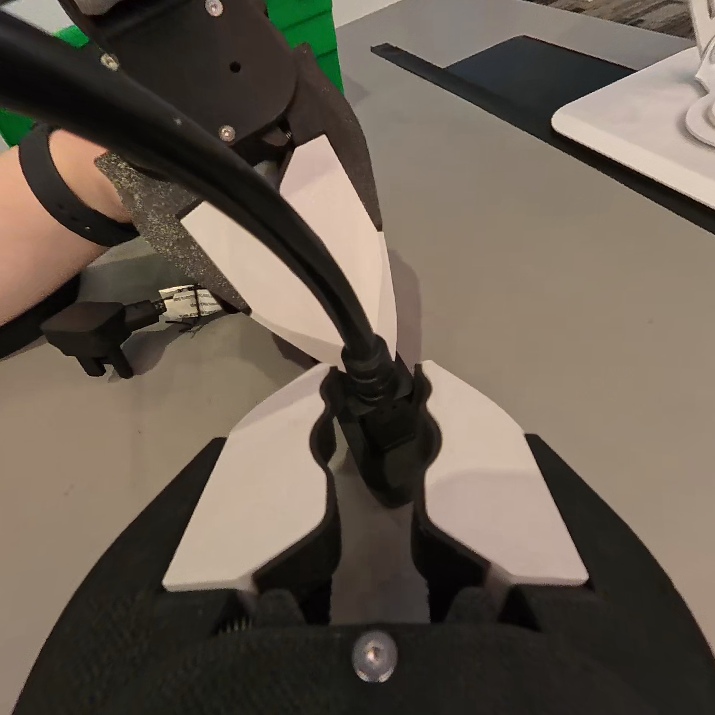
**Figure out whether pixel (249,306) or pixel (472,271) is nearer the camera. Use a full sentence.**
For pixel (472,271) versus pixel (249,306), closer to the camera is pixel (249,306).

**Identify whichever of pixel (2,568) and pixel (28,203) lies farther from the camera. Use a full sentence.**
Of the two, pixel (2,568) and pixel (28,203), the farther is pixel (28,203).

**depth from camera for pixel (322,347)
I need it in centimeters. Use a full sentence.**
Looking through the camera, pixel (322,347) is about 15.2cm away.

